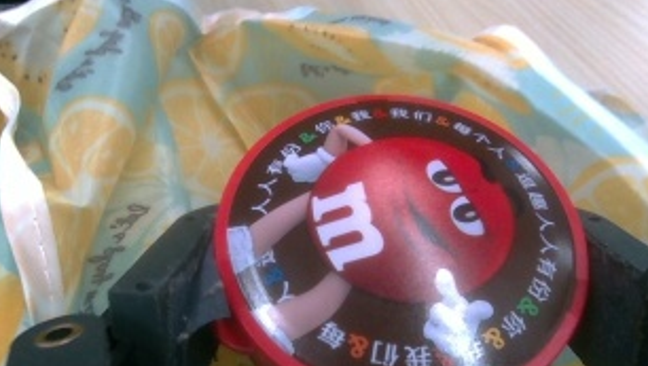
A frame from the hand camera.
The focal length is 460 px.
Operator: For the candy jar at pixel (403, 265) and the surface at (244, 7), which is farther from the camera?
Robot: the surface at (244, 7)
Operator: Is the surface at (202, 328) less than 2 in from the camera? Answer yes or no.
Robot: no
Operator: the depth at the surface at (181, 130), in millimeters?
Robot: roughly 161 mm
